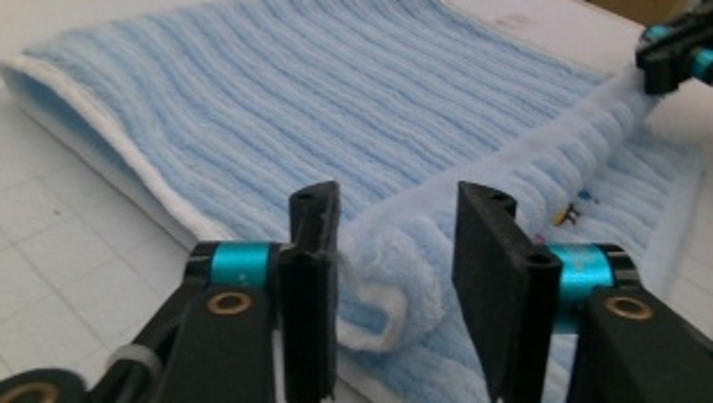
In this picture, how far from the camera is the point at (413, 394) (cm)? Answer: The range from the camera to the point at (413, 394) is 13.9 centimeters.
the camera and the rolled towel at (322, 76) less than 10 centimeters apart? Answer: No.
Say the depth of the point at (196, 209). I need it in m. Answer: The distance between the lens and the point at (196, 209) is 0.165 meters.
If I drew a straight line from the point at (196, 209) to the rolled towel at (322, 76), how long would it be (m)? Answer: The vector from the point at (196, 209) to the rolled towel at (322, 76) has a length of 0.118 meters.
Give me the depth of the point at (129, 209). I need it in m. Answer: From the lens, the point at (129, 209) is about 0.169 meters away.
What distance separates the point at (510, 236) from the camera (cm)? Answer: The range from the camera to the point at (510, 236) is 8.4 centimeters.
